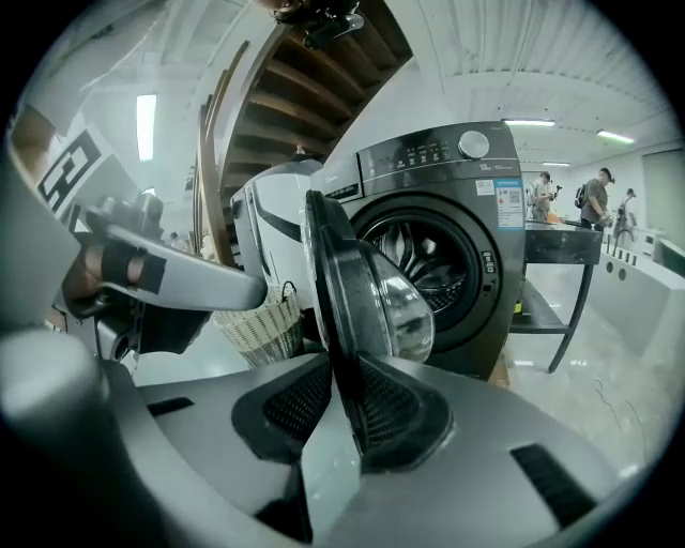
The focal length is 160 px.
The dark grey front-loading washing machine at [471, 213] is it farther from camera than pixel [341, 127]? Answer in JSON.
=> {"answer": false}
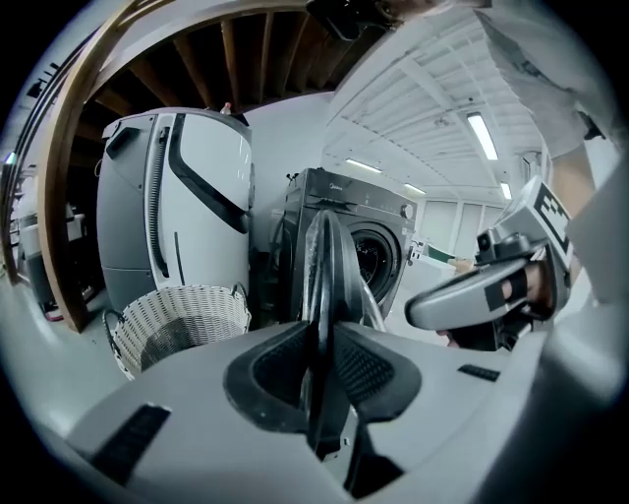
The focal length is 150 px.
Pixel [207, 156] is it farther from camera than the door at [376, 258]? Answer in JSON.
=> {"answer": false}
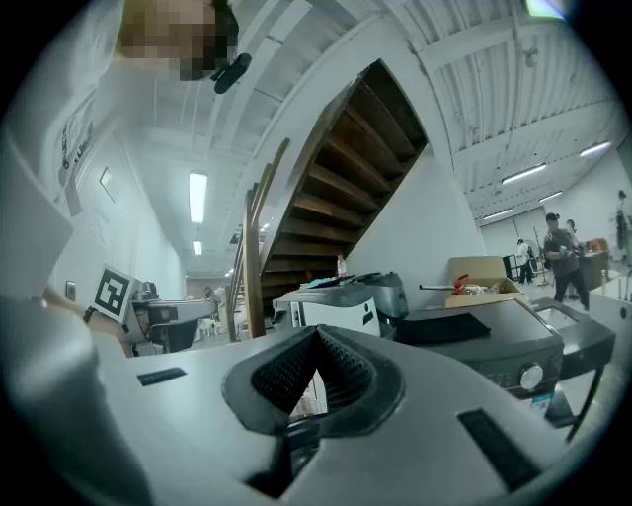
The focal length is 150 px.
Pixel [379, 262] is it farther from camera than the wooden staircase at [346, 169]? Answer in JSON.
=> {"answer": true}
